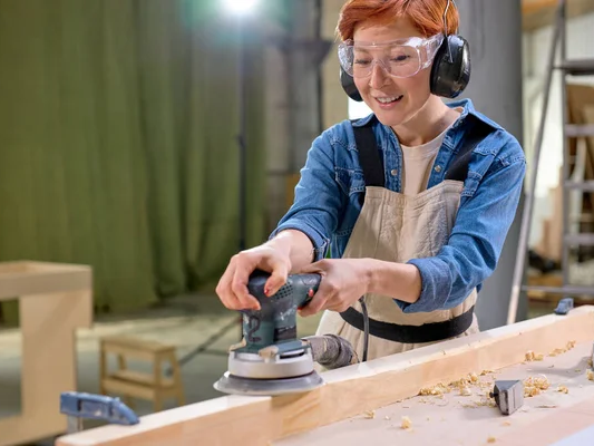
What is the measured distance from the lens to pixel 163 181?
8.20 meters

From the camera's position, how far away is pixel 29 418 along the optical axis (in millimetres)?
4054

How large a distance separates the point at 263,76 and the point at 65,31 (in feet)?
7.72

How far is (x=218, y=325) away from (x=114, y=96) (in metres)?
2.28

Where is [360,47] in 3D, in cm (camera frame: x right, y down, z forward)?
(13, -35, 170)

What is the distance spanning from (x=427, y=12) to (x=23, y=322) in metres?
3.03

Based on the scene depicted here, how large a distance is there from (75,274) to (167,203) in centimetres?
408

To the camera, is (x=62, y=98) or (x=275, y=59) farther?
(x=275, y=59)

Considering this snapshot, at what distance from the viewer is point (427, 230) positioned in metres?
1.76

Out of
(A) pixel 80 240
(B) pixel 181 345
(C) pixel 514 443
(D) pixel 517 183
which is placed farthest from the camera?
(A) pixel 80 240

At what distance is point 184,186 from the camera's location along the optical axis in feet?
28.2

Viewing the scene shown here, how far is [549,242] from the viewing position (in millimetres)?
8815

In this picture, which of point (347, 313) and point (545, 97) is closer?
point (347, 313)

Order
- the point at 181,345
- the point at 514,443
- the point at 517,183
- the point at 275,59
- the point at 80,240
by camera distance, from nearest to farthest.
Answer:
the point at 514,443 < the point at 517,183 < the point at 181,345 < the point at 80,240 < the point at 275,59

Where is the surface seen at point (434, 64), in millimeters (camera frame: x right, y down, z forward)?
(274, -317, 1709)

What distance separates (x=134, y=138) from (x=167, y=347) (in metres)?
4.10

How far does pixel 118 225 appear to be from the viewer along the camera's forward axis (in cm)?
777

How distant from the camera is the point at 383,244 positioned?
1.82 m

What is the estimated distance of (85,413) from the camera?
3.63 ft

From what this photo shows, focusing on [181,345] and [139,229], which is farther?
[139,229]

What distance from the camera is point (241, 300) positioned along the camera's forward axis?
131 cm

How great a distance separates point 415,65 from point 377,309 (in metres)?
0.52

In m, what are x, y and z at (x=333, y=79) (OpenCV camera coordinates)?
(0.29, -1.14, 6.79)
